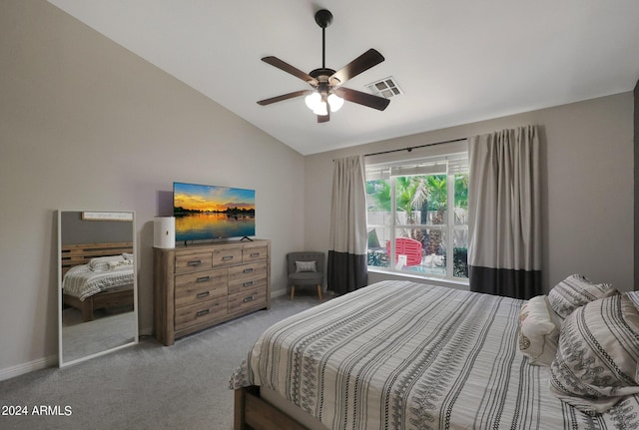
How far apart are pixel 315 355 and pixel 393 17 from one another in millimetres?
2384

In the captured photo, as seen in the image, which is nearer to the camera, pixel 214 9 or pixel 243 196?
pixel 214 9

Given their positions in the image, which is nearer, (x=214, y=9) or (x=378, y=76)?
(x=214, y=9)

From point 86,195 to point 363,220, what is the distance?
328 centimetres

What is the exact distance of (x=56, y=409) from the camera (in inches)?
70.1

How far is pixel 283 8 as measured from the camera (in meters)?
2.08

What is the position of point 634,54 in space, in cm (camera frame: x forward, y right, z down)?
(203, 242, -124)

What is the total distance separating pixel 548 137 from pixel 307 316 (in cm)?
305

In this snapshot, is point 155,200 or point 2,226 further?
point 155,200

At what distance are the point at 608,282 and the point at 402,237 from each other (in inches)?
81.9

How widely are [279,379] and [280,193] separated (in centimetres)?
333

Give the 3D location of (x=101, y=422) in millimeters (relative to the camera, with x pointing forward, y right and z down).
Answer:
(1666, -1380, 1314)

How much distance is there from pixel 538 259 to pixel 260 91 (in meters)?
3.56

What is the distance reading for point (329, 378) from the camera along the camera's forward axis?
3.89 feet

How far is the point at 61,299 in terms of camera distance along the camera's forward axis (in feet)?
7.71

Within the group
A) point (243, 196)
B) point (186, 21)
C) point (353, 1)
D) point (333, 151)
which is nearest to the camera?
point (353, 1)

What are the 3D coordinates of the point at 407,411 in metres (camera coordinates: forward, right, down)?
(0.98, 0.33, 0.73)

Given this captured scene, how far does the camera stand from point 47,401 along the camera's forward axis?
6.09 feet

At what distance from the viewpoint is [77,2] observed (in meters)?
2.29

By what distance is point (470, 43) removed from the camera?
2127 millimetres

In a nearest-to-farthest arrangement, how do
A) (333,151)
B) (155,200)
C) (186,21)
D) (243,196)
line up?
(186,21), (155,200), (243,196), (333,151)

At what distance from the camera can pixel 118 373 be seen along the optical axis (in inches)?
86.2

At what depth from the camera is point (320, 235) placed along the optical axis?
4570mm
